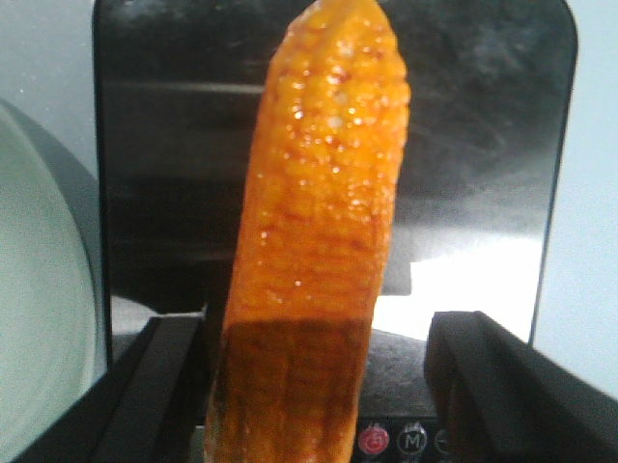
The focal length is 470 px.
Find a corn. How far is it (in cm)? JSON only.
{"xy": [329, 140], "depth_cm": 10.3}
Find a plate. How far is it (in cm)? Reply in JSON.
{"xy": [48, 322], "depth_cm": 17.1}
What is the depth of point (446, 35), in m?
0.138
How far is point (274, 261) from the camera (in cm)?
10.7
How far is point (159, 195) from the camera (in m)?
0.139
